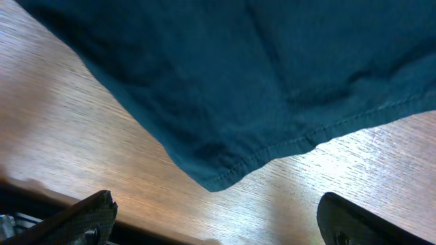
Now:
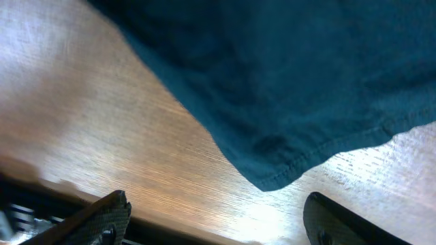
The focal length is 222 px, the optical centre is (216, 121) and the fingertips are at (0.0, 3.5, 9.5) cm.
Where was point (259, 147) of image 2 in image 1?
[201, 152]
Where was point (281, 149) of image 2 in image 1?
[221, 154]
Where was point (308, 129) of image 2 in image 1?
[246, 137]
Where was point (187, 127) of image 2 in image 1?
[138, 132]
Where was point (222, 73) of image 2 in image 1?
[163, 87]
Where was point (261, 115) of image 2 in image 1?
[201, 124]
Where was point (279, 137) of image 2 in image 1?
[220, 144]
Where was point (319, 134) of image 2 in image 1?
[255, 142]
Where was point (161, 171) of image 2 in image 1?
[119, 171]
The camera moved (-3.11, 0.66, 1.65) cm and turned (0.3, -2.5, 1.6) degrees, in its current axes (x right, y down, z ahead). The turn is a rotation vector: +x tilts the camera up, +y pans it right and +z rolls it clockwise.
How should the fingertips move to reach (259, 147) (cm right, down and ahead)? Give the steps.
Match in image 1: (201, 152)
Lens distortion: small
With the camera's turn undone = (201, 152) rotated by (-0.3, 2.5, -1.6) degrees = (212, 153)
Parallax in x = 212 − 259 = -47 px
Pixels from centre = 212 − 216 = -4 px
Depth = (focal length × move right − pixels from centre × move ahead) / parallax = (222 × (-3.11) − (-4) × 1.65) / (-47) = (-690.42 − (-6.6)) / (-47) = -683.82 / (-47) = 14.5 cm
Right of the camera = (x − centre x) × depth / focal length = (259 − 216) × 14.5 / 222 = 2.8 cm
Down from the camera = (y − centre y) × depth / focal length = (147 − 121) × 14.5 / 222 = 1.7 cm
From the fingertips = (right, down, depth) − fingertips = (2.8, 1.7, 14.5) − (0.0, 3.5, 9.5) = (2.8, -1.8, 5.0) cm
Would the fingertips close on that exact spot? no
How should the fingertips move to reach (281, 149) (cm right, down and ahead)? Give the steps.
Match in image 1: (221, 154)
Lens distortion: small
With the camera's turn undone = (221, 154) rotated by (-0.3, 2.5, -1.6) degrees = (232, 155)
Parallax in x = 232 − 281 = -49 px
Pixels from centre = 232 − 216 = 16 px
Depth = (focal length × move right − pixels from centre × move ahead) / parallax = (222 × (-3.11) − 16 × 1.65) / (-49) = (-690.42 − 26.4) / (-49) = -716.82 / (-49) = 14.6 cm
Right of the camera = (x − centre x) × depth / focal length = (281 − 216) × 14.6 / 222 = 4.3 cm
Down from the camera = (y − centre y) × depth / focal length = (149 − 121) × 14.6 / 222 = 1.8 cm
From the fingertips = (right, down, depth) − fingertips = (4.3, 1.8, 14.6) − (0.0, 3.5, 9.5) = (4.3, -1.7, 5.1) cm
Would the fingertips close on that exact spot? no
